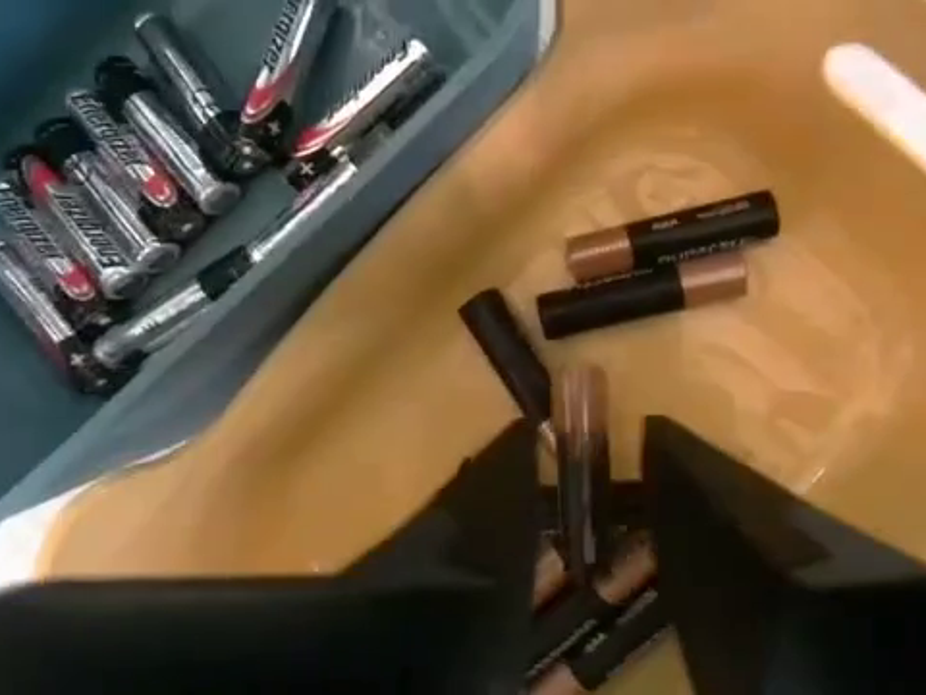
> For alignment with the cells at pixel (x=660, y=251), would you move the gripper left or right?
Pretty sure it's right.
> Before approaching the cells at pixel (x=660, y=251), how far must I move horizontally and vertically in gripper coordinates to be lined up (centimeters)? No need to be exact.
Go 2 centimeters right and 3 centimeters up.
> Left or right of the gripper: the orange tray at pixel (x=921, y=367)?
Right, as far as I can tell.
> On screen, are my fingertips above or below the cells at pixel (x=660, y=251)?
The fingertips appear below the cells at pixel (x=660, y=251) in the image.
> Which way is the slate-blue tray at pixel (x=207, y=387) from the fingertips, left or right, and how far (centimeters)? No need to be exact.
6 centimeters left or so.
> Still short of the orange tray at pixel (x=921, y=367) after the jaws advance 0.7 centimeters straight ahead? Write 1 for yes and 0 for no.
1
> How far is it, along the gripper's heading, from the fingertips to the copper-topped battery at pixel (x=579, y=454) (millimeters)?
About 17 millimeters, forward only.
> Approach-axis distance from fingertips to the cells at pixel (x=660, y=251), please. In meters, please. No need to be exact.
Something like 0.03 meters.
